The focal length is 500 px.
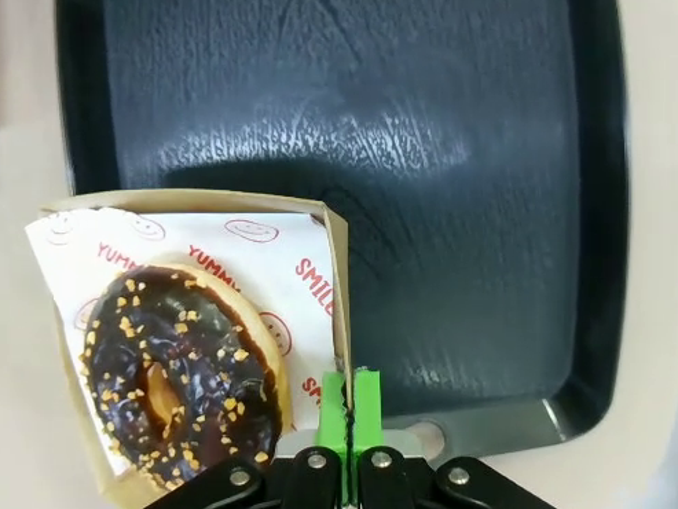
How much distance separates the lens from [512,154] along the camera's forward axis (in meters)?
0.249

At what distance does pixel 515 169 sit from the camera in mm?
251

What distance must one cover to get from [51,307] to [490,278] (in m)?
0.265

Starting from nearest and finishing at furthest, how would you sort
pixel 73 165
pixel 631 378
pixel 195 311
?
pixel 195 311
pixel 73 165
pixel 631 378

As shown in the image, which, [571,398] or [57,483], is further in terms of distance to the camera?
[57,483]

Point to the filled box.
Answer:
[336,278]

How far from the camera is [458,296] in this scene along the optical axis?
0.268 m

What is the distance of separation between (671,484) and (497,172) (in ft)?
6.033

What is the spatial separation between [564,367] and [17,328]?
1.157 ft

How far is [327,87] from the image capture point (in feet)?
0.791

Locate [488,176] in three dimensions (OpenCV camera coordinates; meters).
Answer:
(0.078, -0.041, 0.252)

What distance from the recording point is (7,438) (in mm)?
305

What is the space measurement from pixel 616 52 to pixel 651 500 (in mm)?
1854

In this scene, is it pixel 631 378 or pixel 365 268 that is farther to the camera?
pixel 631 378

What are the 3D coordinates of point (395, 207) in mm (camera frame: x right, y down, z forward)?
(29, -25, 256)

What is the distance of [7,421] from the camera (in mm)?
301

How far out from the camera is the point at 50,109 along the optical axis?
24.7cm

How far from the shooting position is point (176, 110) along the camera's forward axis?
0.243 metres
